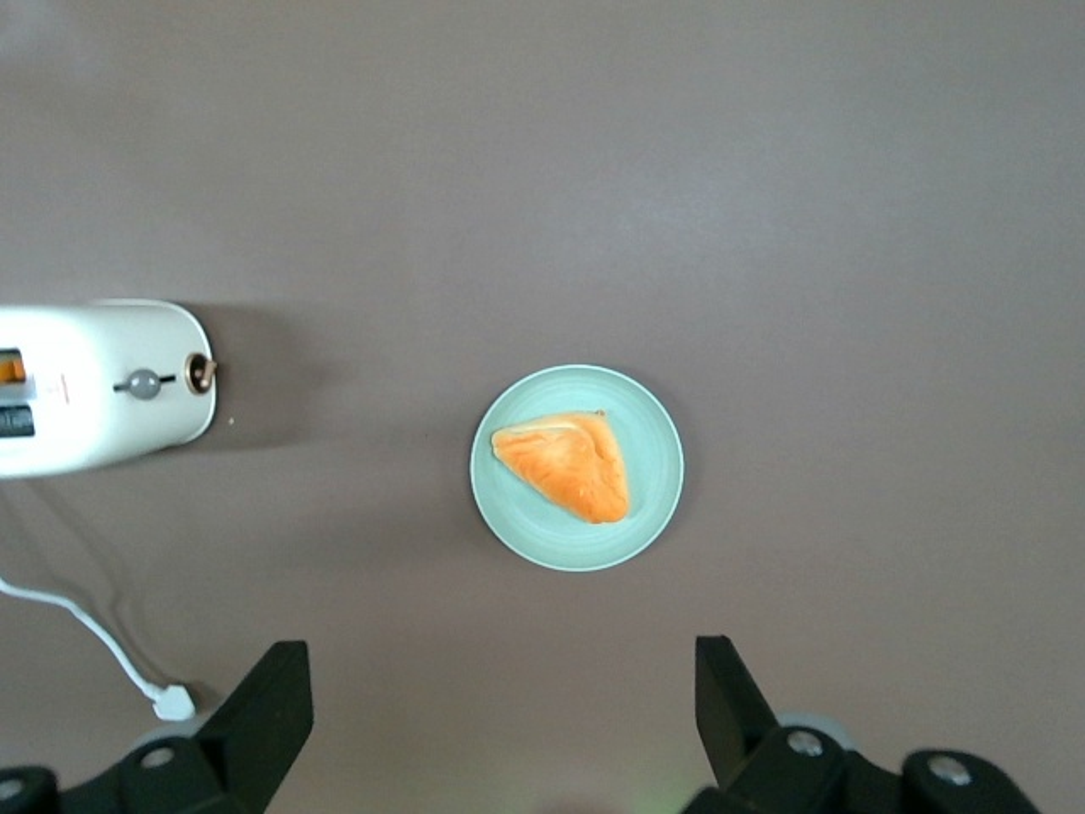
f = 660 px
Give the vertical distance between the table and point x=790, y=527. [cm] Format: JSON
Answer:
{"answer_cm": 0.0}
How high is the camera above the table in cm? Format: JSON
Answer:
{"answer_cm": 62.2}
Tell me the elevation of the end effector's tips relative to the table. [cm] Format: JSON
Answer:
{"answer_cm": 47.8}
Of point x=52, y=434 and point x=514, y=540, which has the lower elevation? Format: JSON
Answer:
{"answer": "point x=514, y=540"}
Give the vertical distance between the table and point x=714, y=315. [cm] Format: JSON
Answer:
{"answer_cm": 0.0}
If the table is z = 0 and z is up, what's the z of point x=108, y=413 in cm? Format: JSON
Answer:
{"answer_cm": 15.3}
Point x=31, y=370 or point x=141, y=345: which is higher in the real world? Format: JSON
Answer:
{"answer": "point x=31, y=370"}
